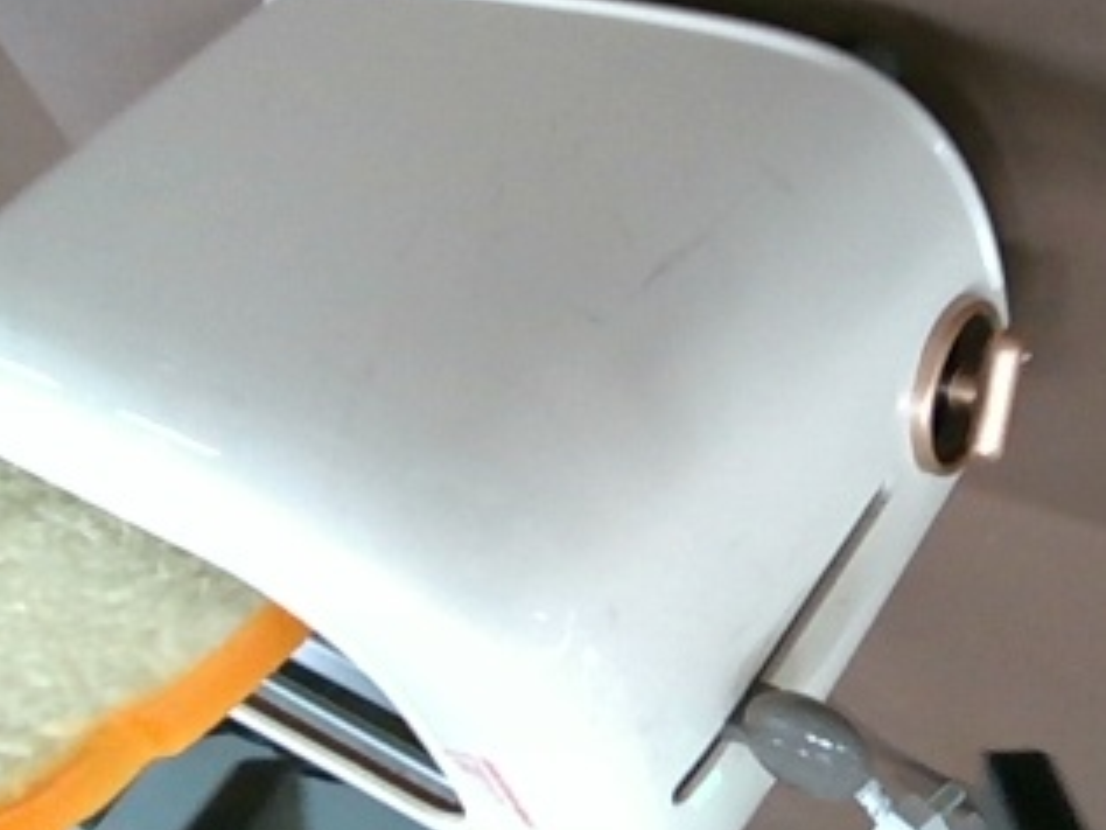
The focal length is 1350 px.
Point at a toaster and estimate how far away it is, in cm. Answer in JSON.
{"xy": [551, 330], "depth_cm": 23.9}
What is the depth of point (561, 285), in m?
0.247
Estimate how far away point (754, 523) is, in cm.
24.0
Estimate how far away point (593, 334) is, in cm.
23.8
